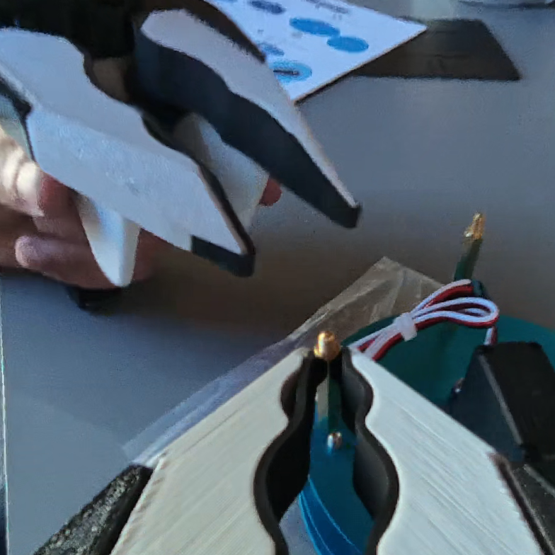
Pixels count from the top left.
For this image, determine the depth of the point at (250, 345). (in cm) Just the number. 26.2
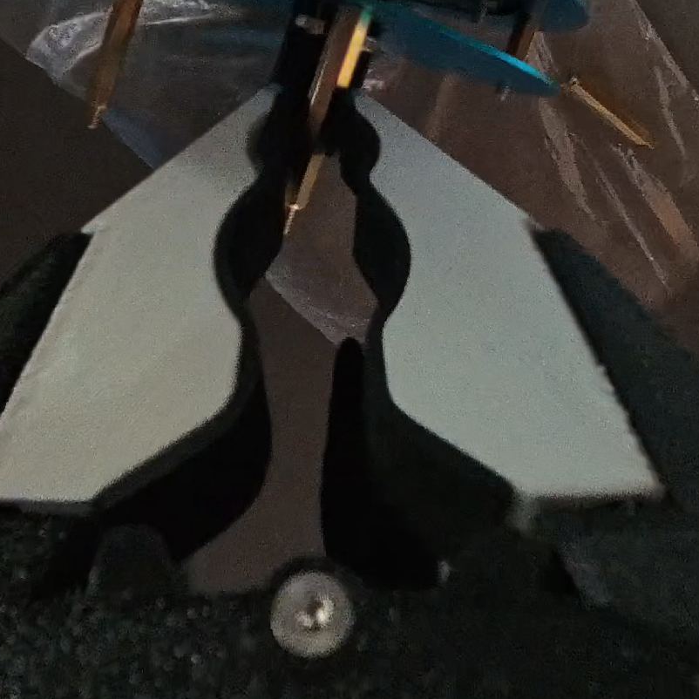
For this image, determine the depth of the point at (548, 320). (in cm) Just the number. 8.4
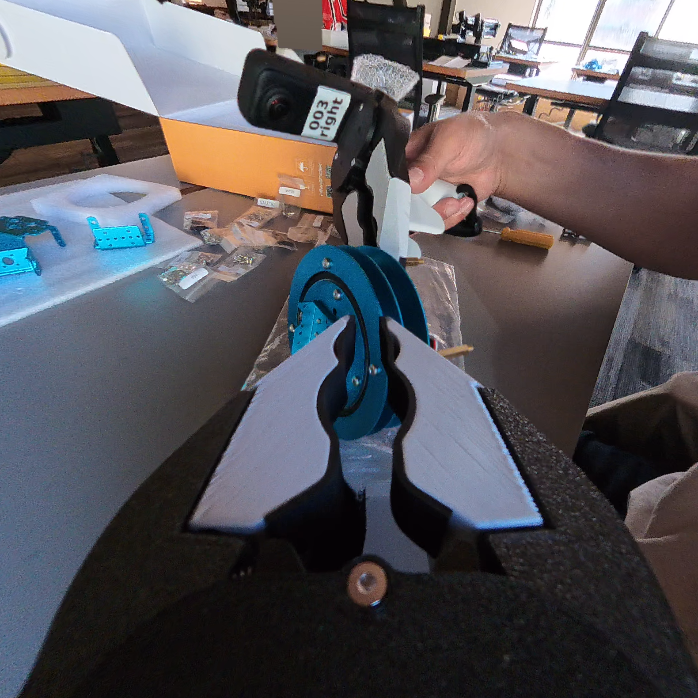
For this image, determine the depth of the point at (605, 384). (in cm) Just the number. 130.7
